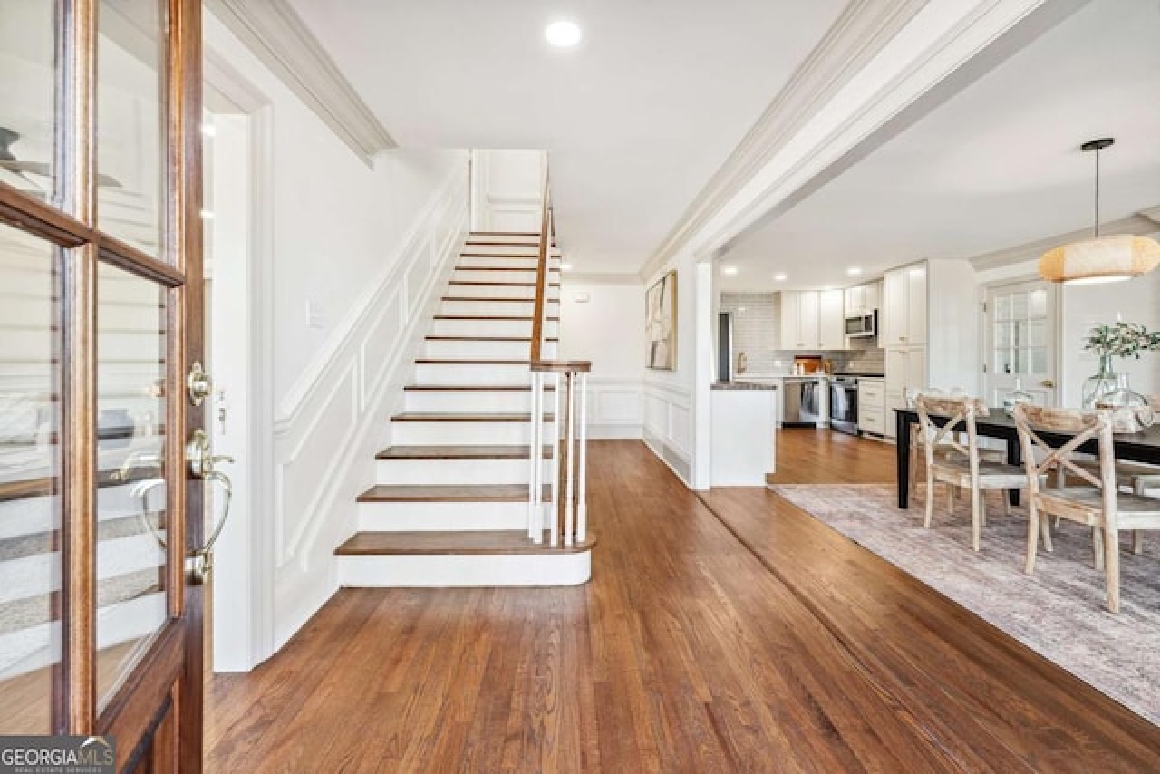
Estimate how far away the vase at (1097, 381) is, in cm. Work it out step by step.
Edges: (1112, 358), (1082, 407)
Real size ≈ 32.4 cm
Apparent size = √((1112 − 1082)² + (407 − 358)²) = 57 px
Focal length ≈ 530 px
Distance from the camera = focal length × real size / apparent size = 530 × 32.4 / 57 = 301.3 cm
